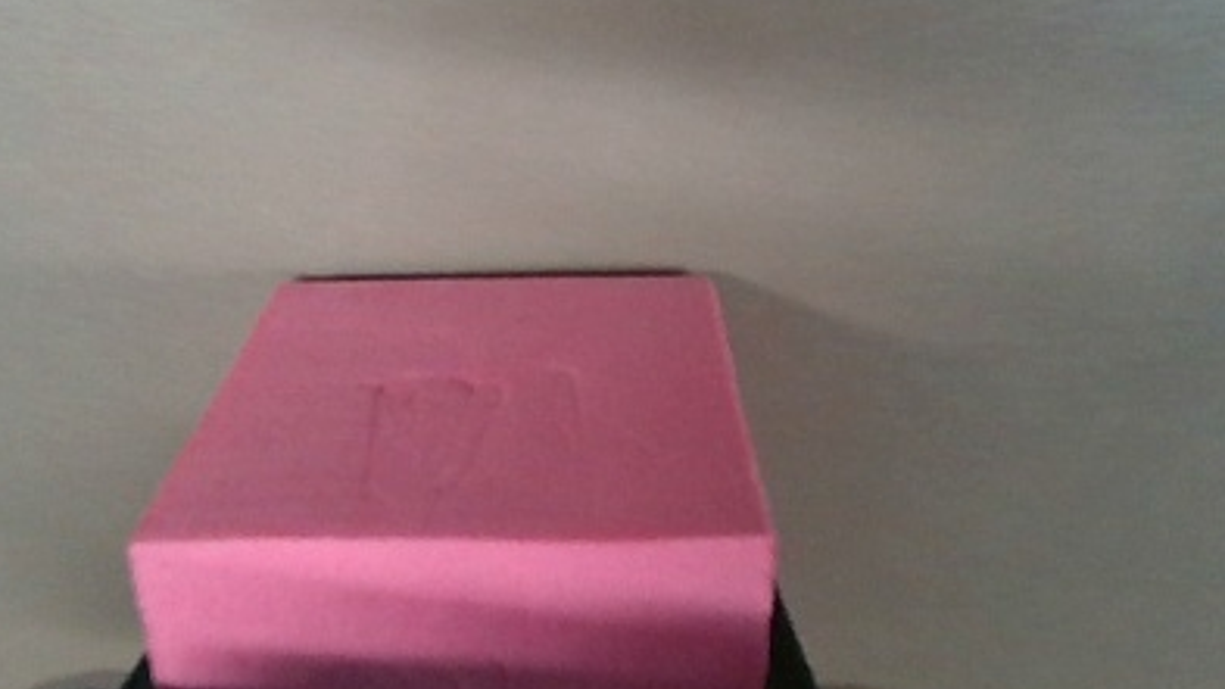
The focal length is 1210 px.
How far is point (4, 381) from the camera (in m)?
0.176
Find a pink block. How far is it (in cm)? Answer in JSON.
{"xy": [450, 556], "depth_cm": 11.0}
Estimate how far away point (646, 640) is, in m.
0.113
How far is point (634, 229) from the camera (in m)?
0.166
